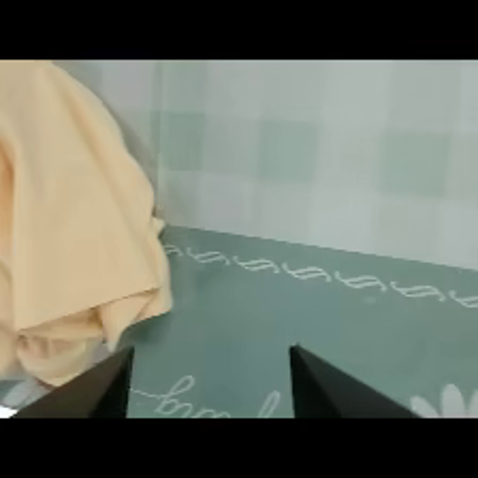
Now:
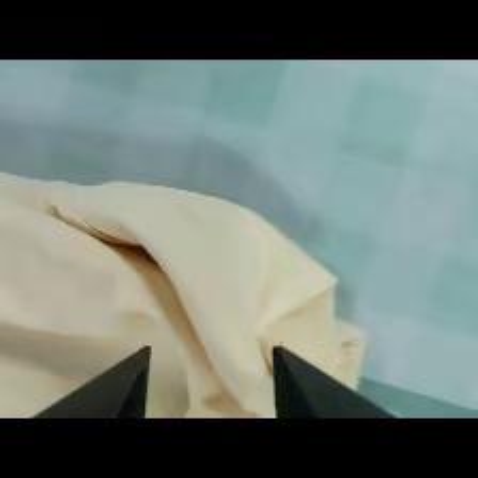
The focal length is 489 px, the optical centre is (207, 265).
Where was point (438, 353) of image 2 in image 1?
[397, 218]
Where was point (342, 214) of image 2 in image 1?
[295, 112]
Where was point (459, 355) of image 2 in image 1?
[417, 217]
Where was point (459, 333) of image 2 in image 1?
[414, 198]
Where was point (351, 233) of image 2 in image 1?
[305, 127]
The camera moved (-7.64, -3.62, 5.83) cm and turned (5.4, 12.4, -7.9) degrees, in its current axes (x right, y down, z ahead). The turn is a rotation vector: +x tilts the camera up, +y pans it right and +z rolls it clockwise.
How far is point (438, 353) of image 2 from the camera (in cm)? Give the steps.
In image 1: (397, 218)
Lens distortion: small
Without the rotation = (397, 218) rotated by (-5.4, -12.4, 7.9) degrees = (284, 284)
Shift in x = 284 - 438 = -154 px
Pixels from centre = 284 - 207 = 77 px
Depth = (focal length · move right - pixels from centre · move ahead) / shift = (489 · (-7.64) - 77 · 5.83) / (-154) = (-3735.96 - 448.91) / (-154) = -4184.87 / (-154) = 27.2 cm
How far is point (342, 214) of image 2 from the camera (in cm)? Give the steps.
In image 1: (295, 112)
Lens distortion: small
Without the rotation = (295, 112) rotated by (-5.4, -12.4, 7.9) degrees = (204, 169)
Shift in x = 204 - 342 = -138 px
Pixels from centre = 204 - 207 = -3 px
Depth = (focal length · move right - pixels from centre · move ahead) / shift = (489 · (-7.64) - (-3) · 5.83) / (-138) = (-3735.96 - (-17.49)) / (-138) = -3718.47 / (-138) = 26.9 cm
